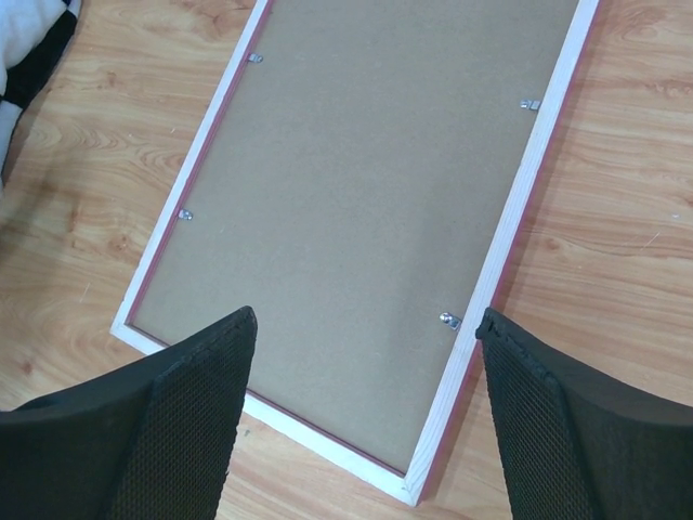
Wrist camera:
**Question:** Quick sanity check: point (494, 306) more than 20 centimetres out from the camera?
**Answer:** yes

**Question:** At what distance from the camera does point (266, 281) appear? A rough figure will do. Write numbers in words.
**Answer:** forty-two centimetres

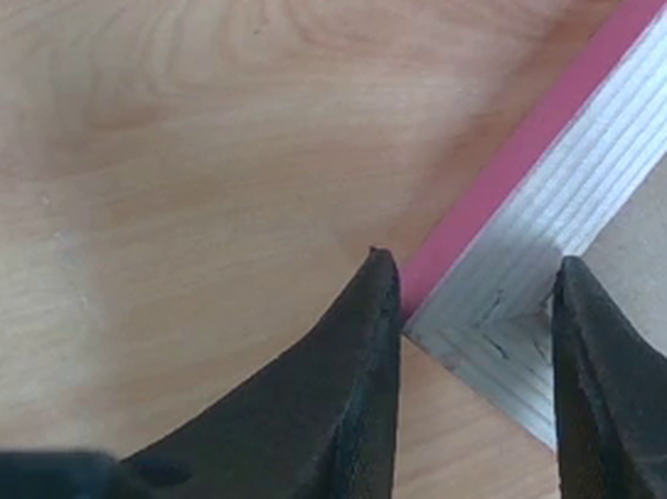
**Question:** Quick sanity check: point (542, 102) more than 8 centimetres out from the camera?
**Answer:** yes

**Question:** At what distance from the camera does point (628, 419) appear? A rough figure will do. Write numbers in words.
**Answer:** nine centimetres

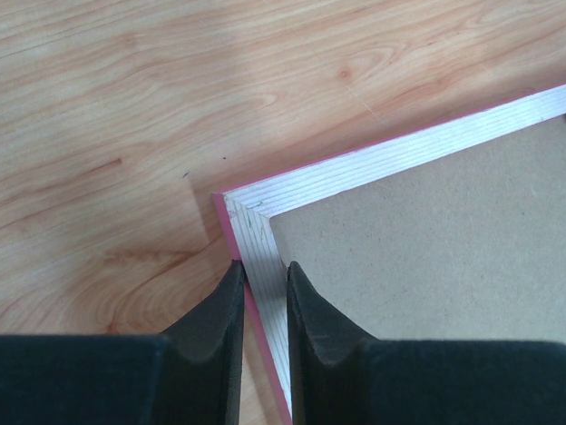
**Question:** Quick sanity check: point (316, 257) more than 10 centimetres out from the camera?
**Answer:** yes

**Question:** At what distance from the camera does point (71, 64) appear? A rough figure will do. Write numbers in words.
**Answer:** thirteen centimetres

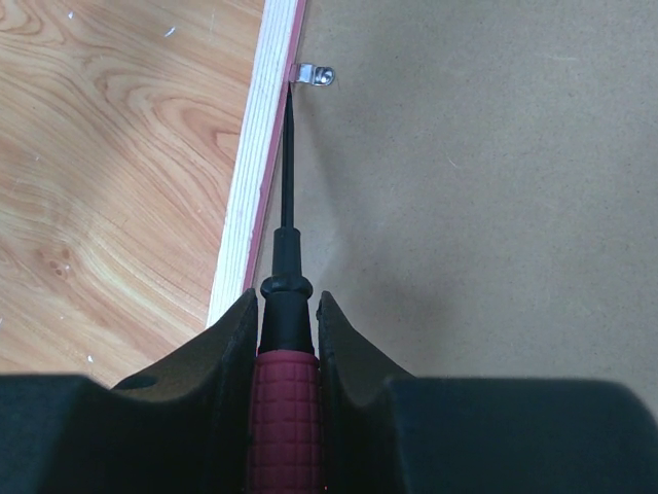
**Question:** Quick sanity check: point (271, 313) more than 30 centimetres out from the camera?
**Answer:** no

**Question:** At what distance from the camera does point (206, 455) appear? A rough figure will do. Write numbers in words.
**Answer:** seven centimetres

